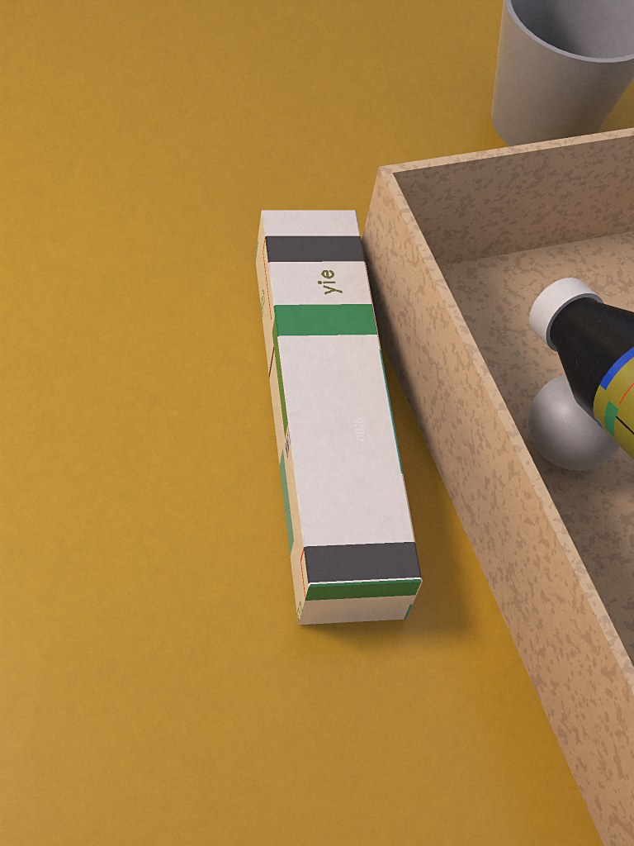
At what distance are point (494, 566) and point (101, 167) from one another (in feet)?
0.94

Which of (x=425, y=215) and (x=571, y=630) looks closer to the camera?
(x=571, y=630)

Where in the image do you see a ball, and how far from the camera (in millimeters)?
[567,430], 541 millimeters

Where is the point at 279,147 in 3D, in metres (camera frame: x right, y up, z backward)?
(-0.020, 0.144, -0.666)

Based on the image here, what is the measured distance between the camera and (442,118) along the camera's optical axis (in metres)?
0.69

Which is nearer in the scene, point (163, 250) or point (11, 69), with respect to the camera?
point (163, 250)

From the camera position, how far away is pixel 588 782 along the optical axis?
1.585 feet

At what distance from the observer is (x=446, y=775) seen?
488 millimetres

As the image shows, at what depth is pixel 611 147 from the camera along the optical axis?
1.956ft

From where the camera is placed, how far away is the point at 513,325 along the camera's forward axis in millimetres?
615

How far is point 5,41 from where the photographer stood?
68.4cm

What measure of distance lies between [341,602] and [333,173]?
10.03 inches

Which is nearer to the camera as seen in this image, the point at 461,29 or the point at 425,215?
the point at 425,215

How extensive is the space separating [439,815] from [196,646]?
0.372 ft

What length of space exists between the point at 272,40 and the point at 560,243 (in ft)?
0.67

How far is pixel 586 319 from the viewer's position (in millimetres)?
523

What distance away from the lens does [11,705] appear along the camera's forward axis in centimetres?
48.2

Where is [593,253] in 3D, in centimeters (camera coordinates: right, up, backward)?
(14.1, 8.6, -64.8)
